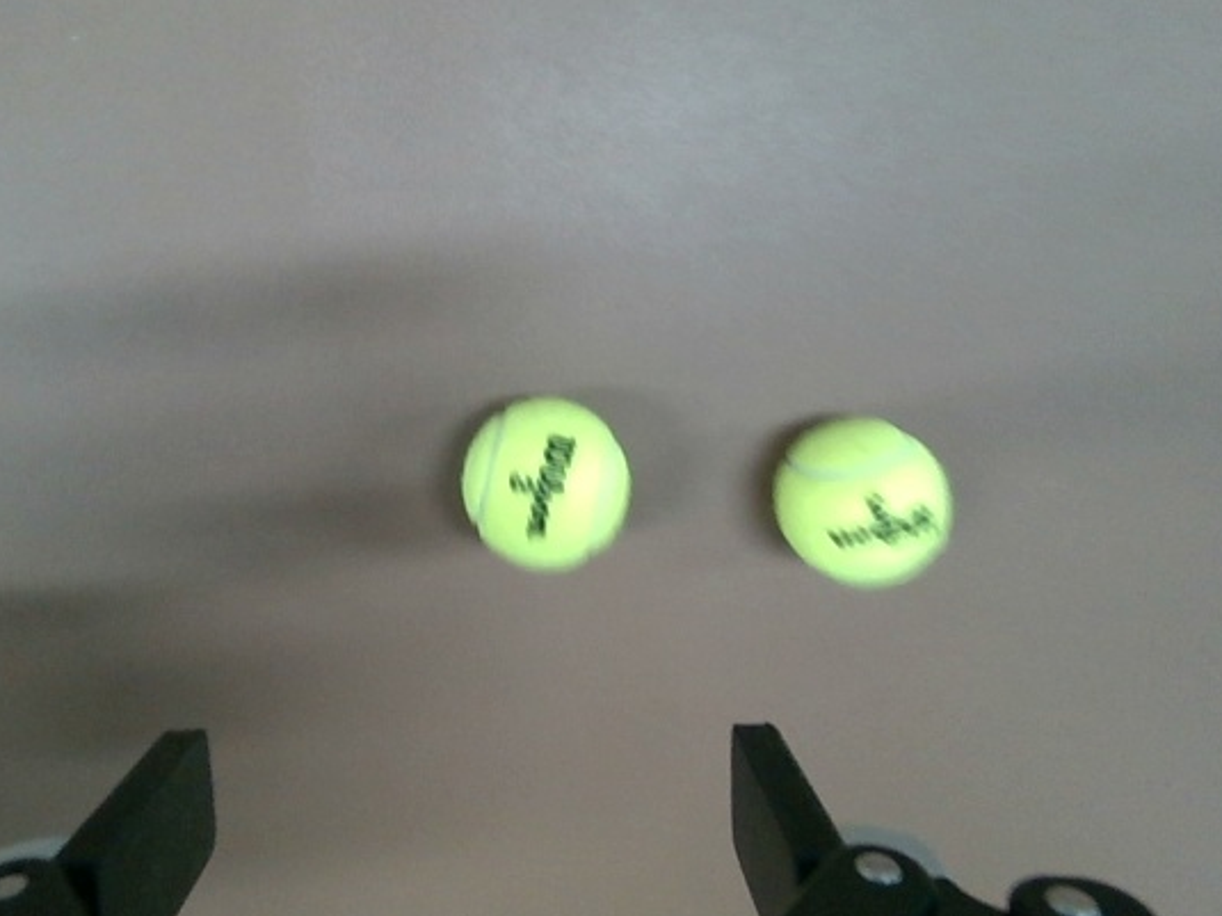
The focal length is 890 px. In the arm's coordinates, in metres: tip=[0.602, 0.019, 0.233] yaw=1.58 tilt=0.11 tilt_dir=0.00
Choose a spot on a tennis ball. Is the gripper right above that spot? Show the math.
Tennis ball: at (549, 483)
Spot straight below the gripper: (497, 474)
Offset right in the image ≈ 0.020 m
Offset up in the image ≈ -0.002 m
Image right, in the arm's axes = (cos(yaw), sin(yaw)) = (cos(1.58), sin(1.58)) = (-0.009, 1.000)
Image up, in the arm's axes = (-sin(yaw), cos(yaw)) = (-1.000, -0.009)
Move = offset right * image right + offset up * image up = 0.020 * (-0.009, 1.000) + (-0.002) * (-1.000, -0.009) = (0.002, 0.020) m
Goal = tip + move = (0.602, 0.019) + (0.002, 0.020) = (0.604, 0.039) m
Distance to move = sqrt(0.002^2 + 0.020^2) = 0.02010 m
Lined up (within 0.02 m)? 0.02010 >= 0.02, so no
